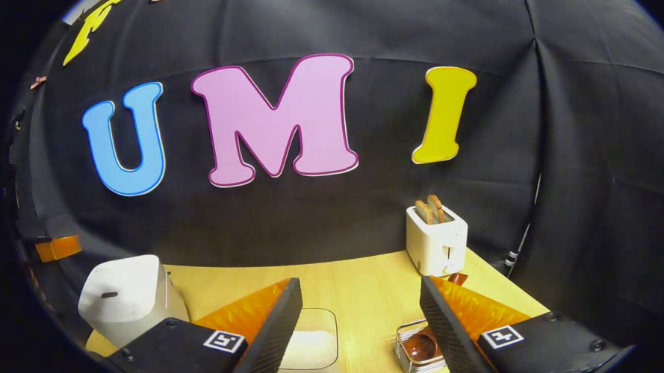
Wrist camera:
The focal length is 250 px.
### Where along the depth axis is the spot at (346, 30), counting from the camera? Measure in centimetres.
42.9 centimetres

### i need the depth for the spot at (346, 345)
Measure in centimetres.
38.1 centimetres

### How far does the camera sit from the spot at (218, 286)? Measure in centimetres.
60.7 centimetres

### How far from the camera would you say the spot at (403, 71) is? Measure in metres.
0.488 metres

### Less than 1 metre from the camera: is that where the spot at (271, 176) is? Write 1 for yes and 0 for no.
1

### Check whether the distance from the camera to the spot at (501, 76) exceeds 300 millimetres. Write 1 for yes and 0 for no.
1

